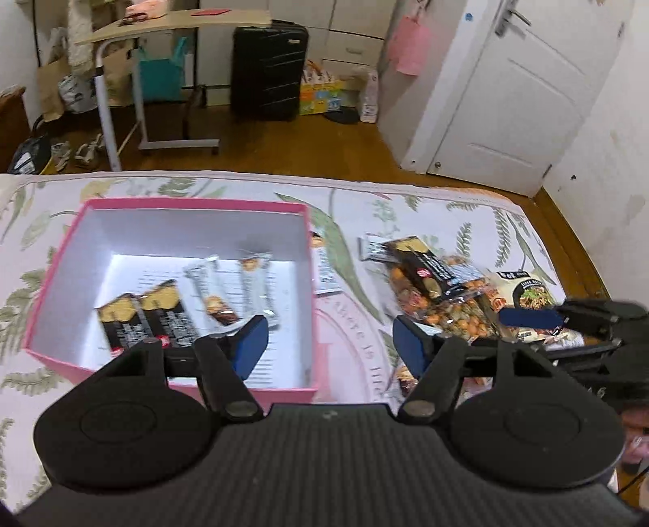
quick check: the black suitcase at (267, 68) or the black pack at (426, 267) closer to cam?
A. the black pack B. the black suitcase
A

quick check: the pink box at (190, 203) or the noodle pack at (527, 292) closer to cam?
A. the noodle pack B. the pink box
B

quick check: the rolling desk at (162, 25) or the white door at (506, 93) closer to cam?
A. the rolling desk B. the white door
A

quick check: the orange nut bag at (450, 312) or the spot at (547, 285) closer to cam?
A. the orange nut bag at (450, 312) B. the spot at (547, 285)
A

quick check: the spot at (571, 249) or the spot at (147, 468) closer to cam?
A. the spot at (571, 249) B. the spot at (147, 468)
B

